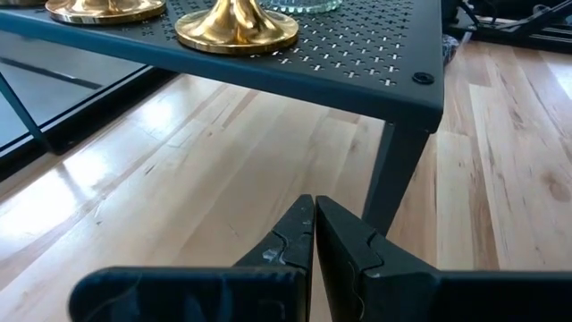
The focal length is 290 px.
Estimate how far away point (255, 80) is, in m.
0.133
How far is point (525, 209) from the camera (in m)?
0.248
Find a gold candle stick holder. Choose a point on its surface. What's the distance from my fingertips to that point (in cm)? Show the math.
Where the fingertips would meet: at (314, 215), depth ≈ 11.0 cm
Gold candle stick holder: at (233, 29), depth ≈ 13.6 cm
Ahead = object depth − fingertip depth = 13.6 − 11.0 = 2.6 cm
Right of the fingertips ≈ -3.6 cm
Down from the fingertips ≈ -8.2 cm
Straight-line distance = √(ahead² + right² + down²) = √(2.6² + (-3.6)² + (-8.2)²) = 9.3 cm
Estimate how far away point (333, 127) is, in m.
0.326
